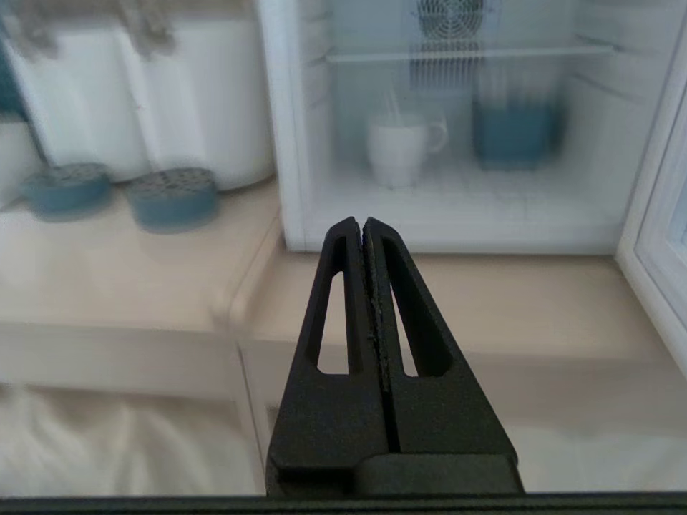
Tell me if the table at (x=79, y=280) is beyond 33 centimetres from the camera. Return a boolean.
True
Compared with the open mini fridge at (x=293, y=129), is the surface at (x=127, y=149) closer to the camera? Return a boolean.
False
I need to know if the surface at (x=294, y=58) is closer than 30 centimetres to the camera. Return a boolean.
False
I wonder if the surface at (x=416, y=31) is further away from the camera than the surface at (x=306, y=267). Return a boolean.
True
How far back from the lens is the surface at (x=169, y=325) (cm)? A rough figure will do.
44 centimetres
Which is nearer to us in this shot, the surface at (x=354, y=102) or the surface at (x=310, y=74)?
The surface at (x=310, y=74)
